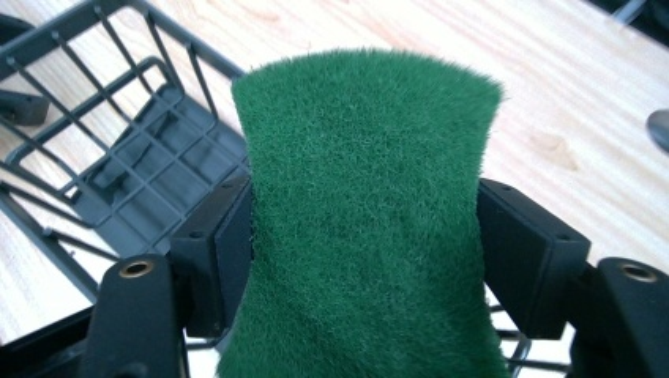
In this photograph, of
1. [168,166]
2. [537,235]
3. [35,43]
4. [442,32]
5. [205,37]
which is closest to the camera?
[537,235]

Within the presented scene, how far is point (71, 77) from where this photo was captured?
0.824 ft

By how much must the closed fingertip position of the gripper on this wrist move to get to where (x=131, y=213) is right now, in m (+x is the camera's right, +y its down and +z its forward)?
(-0.121, 0.007, 0.077)

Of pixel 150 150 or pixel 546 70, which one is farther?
pixel 546 70

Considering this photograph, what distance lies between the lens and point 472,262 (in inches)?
3.25

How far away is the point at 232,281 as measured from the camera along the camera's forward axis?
7.6cm

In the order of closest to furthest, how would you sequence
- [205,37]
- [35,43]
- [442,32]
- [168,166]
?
1. [35,43]
2. [168,166]
3. [205,37]
4. [442,32]

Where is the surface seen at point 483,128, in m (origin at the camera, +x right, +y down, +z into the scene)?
(0.037, -0.015, 0.084)

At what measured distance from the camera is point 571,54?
296mm

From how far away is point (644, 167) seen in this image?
252mm

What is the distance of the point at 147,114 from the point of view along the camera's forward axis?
7.94 inches

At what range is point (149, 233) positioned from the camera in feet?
0.611

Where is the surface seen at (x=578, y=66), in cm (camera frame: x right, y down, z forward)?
(20.9, -10.4, 29.0)

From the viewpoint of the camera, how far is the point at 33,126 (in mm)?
234

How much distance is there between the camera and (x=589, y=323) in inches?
2.42

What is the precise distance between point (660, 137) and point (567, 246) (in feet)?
0.963

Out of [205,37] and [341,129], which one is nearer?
[341,129]

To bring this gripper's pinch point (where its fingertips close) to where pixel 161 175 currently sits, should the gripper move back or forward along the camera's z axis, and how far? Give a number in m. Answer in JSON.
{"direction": "forward", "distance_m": 0.080}

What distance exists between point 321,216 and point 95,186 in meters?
0.165

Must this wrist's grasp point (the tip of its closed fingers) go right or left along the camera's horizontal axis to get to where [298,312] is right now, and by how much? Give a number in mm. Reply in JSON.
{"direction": "left", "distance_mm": 17}

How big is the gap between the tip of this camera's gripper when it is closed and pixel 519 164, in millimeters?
184

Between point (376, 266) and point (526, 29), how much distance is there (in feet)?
1.053

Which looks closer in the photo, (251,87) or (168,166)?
(251,87)

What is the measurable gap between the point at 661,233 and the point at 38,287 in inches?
15.41

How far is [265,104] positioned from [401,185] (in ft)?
0.128

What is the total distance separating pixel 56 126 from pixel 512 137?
28.2 cm

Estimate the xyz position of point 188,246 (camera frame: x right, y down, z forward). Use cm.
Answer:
(-2.8, 1.1, 6.6)
